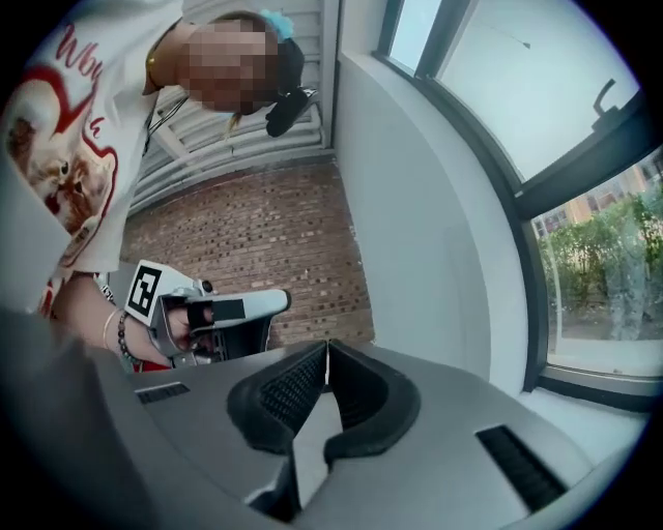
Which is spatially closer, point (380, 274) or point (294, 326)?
point (380, 274)

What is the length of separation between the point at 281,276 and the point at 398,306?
102.2 centimetres

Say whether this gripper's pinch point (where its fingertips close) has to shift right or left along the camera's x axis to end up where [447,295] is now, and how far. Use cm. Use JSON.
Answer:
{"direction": "right", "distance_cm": 39.8}

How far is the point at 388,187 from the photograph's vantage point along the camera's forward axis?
28.66 inches

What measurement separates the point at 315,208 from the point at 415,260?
1.20 meters

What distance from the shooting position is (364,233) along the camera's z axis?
50.22 inches

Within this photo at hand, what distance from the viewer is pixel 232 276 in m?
1.37

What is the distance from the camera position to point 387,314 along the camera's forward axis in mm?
1019

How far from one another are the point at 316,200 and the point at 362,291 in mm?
1030

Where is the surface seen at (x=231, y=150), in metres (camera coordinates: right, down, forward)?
(-1.089, -1.216, 1.332)

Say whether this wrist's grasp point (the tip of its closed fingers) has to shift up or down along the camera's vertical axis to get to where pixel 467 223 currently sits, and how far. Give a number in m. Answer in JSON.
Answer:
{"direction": "up", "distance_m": 0.155}

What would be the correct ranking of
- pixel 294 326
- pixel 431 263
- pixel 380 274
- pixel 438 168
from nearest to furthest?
pixel 438 168
pixel 431 263
pixel 380 274
pixel 294 326

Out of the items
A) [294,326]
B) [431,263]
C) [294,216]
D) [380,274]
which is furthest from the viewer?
[294,216]

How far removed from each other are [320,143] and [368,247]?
52.50 inches

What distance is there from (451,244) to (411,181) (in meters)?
0.30

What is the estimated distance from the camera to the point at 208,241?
4.663 feet

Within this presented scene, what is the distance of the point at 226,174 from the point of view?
1593 mm

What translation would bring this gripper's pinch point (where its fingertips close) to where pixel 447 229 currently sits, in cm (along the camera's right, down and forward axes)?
(36.4, -15.3, 31.0)

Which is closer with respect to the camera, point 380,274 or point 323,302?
point 380,274

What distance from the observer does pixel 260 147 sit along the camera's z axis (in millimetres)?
1370

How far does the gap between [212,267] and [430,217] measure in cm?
179.6

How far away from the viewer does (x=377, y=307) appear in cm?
123.0

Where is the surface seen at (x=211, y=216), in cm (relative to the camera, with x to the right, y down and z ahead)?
(-133.4, -50.1, 147.5)

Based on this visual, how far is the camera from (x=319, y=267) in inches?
56.85

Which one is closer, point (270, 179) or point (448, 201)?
point (448, 201)

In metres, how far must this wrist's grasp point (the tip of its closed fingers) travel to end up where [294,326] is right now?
1.37

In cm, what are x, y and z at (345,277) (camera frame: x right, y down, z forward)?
(13.1, 15.1, 143.9)
